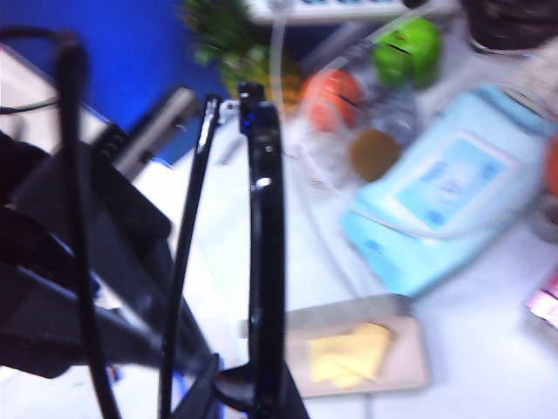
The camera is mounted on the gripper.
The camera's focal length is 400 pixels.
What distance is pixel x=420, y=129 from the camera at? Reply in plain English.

I'd estimate 472 millimeters.

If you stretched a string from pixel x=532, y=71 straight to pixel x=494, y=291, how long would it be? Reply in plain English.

My estimate is 226 millimeters.

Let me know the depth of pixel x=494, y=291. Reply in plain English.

I'd estimate 369 millimeters.

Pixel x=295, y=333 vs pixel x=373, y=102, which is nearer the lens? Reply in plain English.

Pixel x=295, y=333 sits closer.

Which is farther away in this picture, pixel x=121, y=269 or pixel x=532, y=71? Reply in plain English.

The farther one is pixel x=532, y=71.

